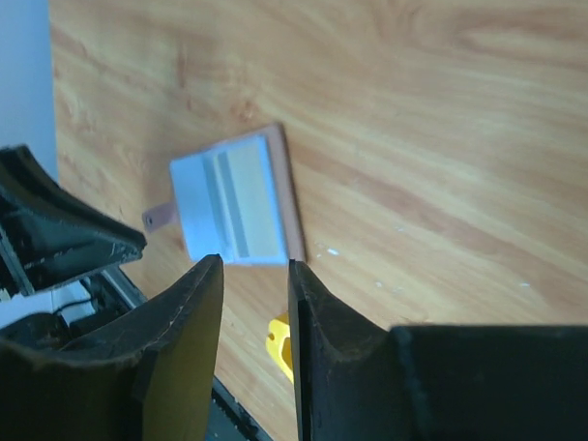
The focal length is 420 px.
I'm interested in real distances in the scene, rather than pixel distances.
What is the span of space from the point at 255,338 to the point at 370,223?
0.555 ft

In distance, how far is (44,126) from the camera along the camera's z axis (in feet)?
2.064

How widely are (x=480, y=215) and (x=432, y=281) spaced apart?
0.156 ft

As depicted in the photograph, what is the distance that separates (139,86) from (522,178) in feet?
1.166

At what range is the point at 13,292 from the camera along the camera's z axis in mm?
283

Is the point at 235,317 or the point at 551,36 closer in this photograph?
the point at 551,36

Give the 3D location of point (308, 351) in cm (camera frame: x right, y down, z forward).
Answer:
(0.3, 2.5, 8.1)

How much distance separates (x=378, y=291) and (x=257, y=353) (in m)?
0.153

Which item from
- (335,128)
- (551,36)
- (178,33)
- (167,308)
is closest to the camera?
(167,308)

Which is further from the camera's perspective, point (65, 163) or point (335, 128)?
point (65, 163)

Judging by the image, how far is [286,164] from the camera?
0.963ft

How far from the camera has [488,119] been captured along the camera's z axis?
0.653 feet

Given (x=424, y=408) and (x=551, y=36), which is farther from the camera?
(x=551, y=36)

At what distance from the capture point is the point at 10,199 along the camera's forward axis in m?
0.262

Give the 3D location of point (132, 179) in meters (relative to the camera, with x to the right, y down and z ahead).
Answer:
(-0.185, -0.047, 0.462)

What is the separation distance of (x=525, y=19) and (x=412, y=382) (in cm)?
19.9

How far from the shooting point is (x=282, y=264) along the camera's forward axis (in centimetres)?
30.6

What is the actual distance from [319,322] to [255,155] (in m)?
0.228

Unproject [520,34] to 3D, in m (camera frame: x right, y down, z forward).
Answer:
(0.098, -0.081, 0.183)

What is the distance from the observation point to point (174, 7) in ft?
1.121

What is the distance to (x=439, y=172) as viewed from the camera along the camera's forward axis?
8.70 inches

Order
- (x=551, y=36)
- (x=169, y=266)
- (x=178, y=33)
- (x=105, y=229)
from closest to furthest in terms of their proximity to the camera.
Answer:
1. (x=551, y=36)
2. (x=105, y=229)
3. (x=178, y=33)
4. (x=169, y=266)

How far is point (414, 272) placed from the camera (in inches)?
9.61
